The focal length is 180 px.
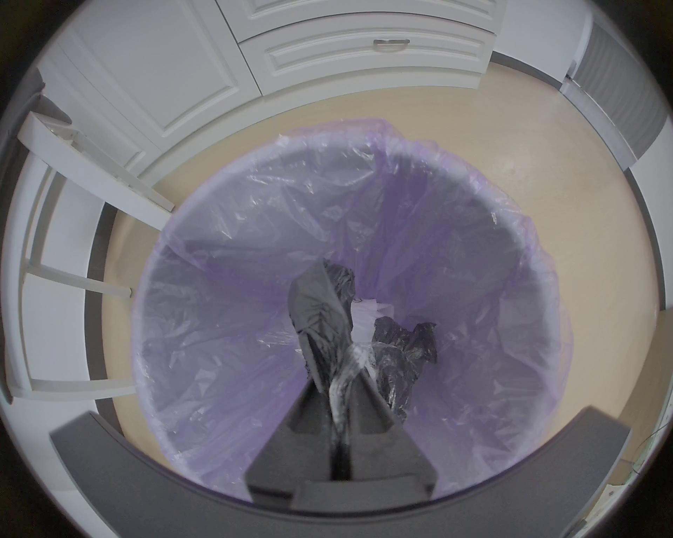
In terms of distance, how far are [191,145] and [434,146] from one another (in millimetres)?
765

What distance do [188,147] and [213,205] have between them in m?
0.697

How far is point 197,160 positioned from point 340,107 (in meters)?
0.514

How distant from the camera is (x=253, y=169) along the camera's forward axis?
0.085 meters

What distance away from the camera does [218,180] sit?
84 mm

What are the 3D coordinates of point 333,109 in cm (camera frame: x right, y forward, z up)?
(-0.7, 43.7, 48.0)

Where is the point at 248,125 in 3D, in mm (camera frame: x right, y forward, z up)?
(-295, 475, 485)

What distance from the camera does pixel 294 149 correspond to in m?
0.083

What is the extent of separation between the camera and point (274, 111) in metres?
0.455

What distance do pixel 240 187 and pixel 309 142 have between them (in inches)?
1.79

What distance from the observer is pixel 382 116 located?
0.403 metres

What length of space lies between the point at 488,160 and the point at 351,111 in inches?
15.68

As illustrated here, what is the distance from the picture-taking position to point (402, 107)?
406 mm

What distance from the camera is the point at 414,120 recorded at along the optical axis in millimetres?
386

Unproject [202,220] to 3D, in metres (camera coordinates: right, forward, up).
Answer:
(-0.081, 0.093, 0.030)

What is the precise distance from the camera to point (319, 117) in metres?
0.434

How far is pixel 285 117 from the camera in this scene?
1.506ft
